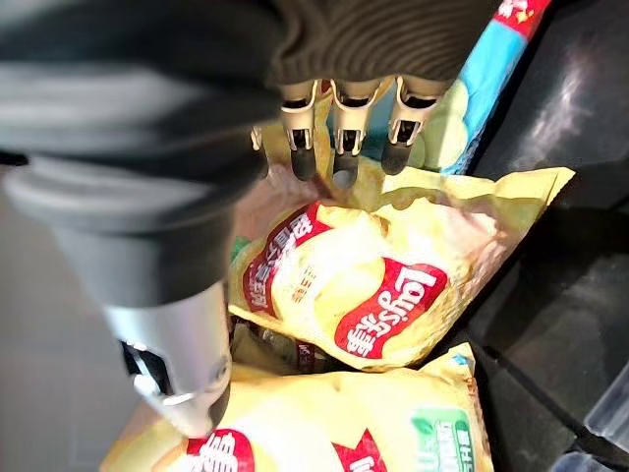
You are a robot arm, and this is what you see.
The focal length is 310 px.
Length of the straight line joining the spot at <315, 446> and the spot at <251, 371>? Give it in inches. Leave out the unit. 2.6
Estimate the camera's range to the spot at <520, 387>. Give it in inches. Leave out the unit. 7.1
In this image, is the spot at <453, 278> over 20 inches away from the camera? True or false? false
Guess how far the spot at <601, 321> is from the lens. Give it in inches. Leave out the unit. 5.9
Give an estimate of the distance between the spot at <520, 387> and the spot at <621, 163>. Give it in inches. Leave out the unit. 5.3
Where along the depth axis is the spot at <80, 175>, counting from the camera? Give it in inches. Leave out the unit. 1.8
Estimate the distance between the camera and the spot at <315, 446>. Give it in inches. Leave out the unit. 6.4
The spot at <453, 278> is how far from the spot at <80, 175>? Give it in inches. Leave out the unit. 7.2
